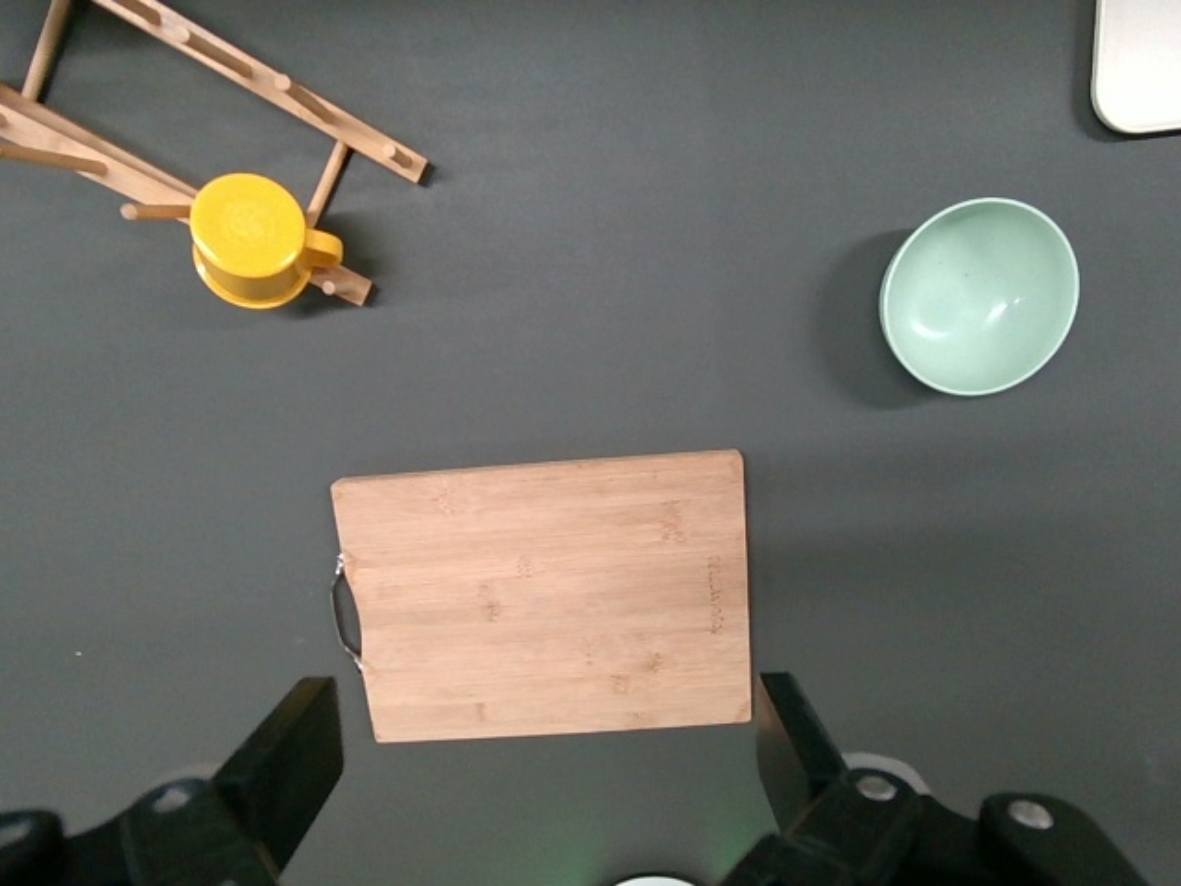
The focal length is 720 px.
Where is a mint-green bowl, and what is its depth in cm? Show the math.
Position in the image: (982, 285)
Edge pixels: (916, 231), (1045, 360)
Apparent size = sqrt((1045 - 916)^2 + (360 - 231)^2) = 182 px
True size ≈ 13.0 cm
Depth = focal length * true size / apparent size = 720 * 13.0 / 182 = 51.4 cm
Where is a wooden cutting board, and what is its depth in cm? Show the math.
Position in the image: (556, 598)
Edge pixels: (359, 612), (745, 585)
Apparent size = sqrt((745 - 359)^2 + (612 - 585)^2) = 387 px
True size ≈ 32.4 cm
Depth = focal length * true size / apparent size = 720 * 32.4 / 387 = 60.3 cm
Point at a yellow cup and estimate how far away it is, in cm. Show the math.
Position in the image: (255, 248)
Edge pixels: (198, 192), (302, 289)
Apparent size = sqrt((302 - 198)^2 + (289 - 192)^2) = 142 px
True size ≈ 9.3 cm
Depth = focal length * true size / apparent size = 720 * 9.3 / 142 = 47.2 cm
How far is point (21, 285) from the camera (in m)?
0.560
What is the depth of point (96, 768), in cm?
65.2
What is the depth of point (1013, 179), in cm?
52.6
